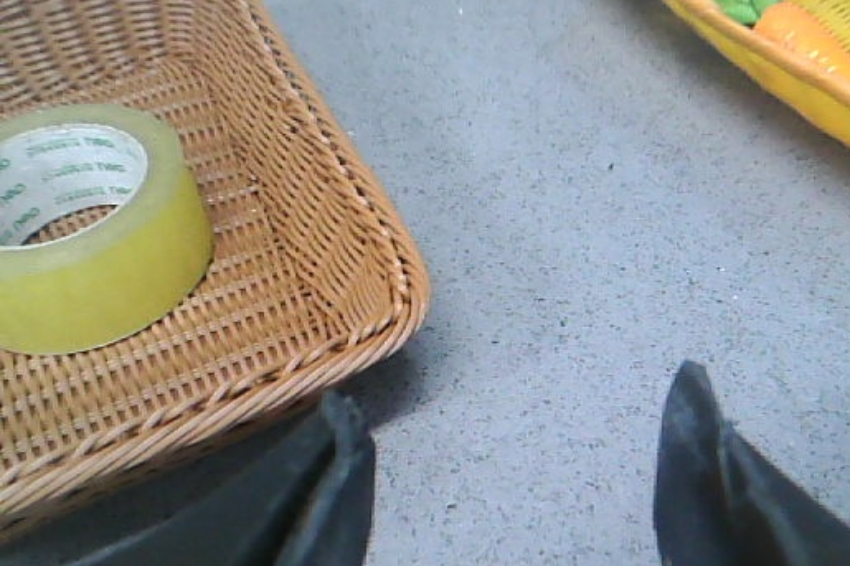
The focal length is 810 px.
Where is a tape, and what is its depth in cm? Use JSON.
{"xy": [86, 289], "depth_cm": 32.4}
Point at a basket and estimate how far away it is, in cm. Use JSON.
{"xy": [314, 289], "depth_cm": 36.8}
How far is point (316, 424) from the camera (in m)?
0.10
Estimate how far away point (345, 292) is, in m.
0.35
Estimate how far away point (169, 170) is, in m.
0.35
